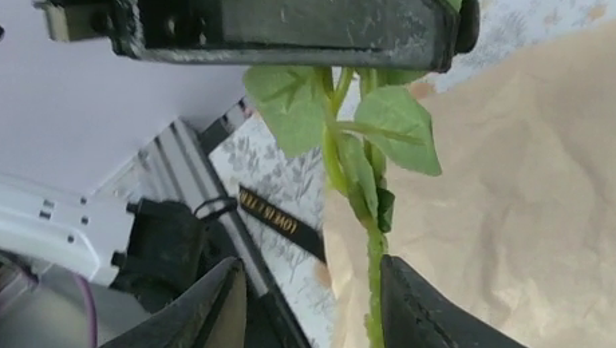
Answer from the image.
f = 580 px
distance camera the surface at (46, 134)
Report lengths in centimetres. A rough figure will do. Approximately 75 cm.
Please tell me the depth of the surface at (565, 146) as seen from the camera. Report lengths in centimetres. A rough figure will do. Roughly 48 cm from the viewpoint.
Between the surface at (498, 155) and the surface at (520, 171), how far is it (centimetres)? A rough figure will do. Estimated: 3 cm.
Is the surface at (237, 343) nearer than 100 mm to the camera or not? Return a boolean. false
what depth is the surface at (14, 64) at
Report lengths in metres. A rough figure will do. Roughly 0.68 m from the viewpoint.
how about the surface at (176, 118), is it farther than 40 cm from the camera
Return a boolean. true
